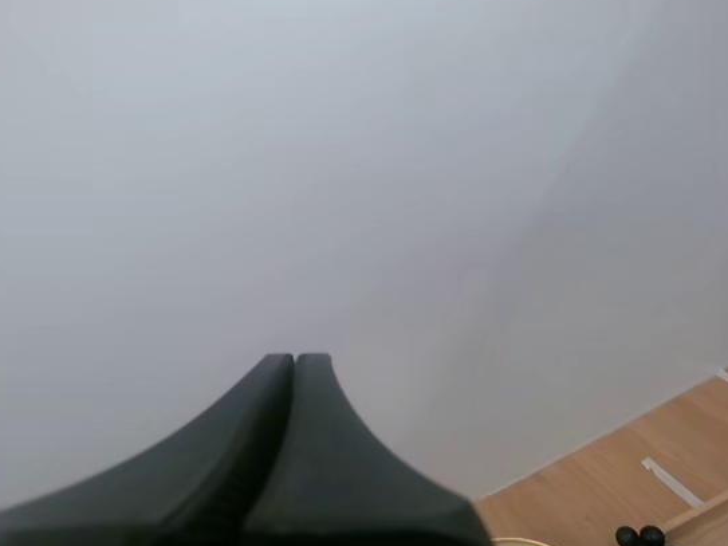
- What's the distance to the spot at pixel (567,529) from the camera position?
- 56.9 centimeters
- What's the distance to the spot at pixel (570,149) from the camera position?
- 54.1 centimeters
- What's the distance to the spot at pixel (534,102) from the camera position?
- 51.7 centimeters
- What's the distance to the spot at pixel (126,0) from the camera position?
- 40.8 centimeters
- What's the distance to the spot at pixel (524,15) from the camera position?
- 49.0 centimeters
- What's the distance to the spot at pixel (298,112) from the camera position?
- 46.6 centimeters
